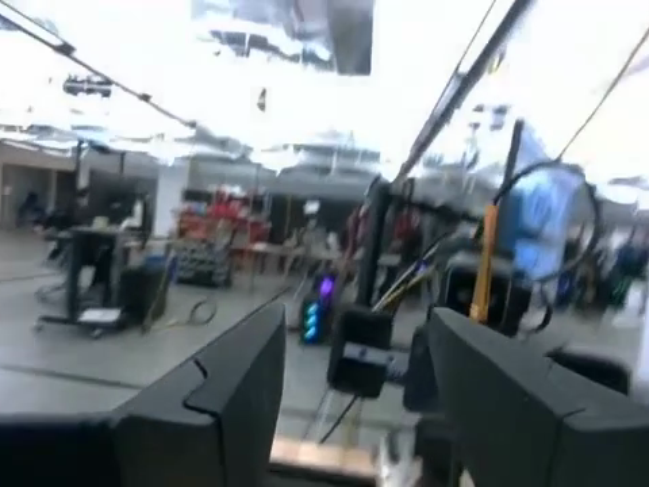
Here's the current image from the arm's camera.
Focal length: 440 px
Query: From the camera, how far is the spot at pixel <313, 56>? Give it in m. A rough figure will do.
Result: 4.0
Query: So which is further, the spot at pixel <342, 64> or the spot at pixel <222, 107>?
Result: spot at pixel <222, 107>
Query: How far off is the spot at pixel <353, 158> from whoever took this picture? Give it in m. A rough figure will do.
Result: 5.2
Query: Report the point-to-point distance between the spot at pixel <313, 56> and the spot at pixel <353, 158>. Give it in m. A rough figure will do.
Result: 1.5
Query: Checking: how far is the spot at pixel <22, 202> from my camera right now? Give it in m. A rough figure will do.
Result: 5.4
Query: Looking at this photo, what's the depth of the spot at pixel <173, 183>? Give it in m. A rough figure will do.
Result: 5.3
